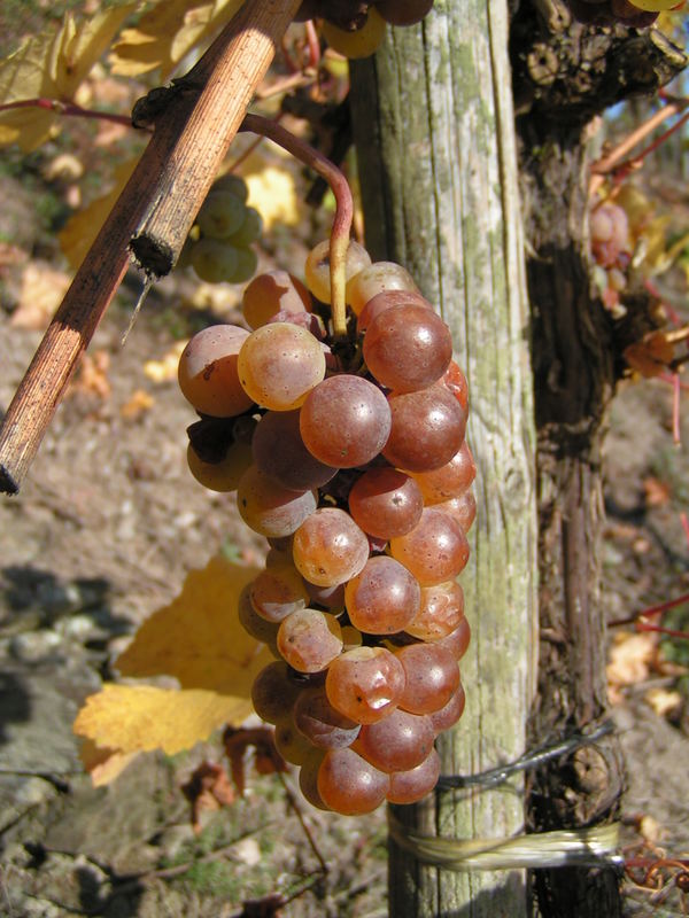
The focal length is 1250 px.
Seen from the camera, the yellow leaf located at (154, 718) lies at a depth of 31.8 cm.
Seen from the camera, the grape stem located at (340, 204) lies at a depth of 21.4 cm.
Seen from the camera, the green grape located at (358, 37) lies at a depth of 24.7 cm.
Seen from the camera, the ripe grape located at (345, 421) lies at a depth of 19.4 cm.
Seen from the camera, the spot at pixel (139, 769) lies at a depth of 39.1 cm.
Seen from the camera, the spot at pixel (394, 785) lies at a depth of 22.6 cm.
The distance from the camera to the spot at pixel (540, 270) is 30.9 cm.
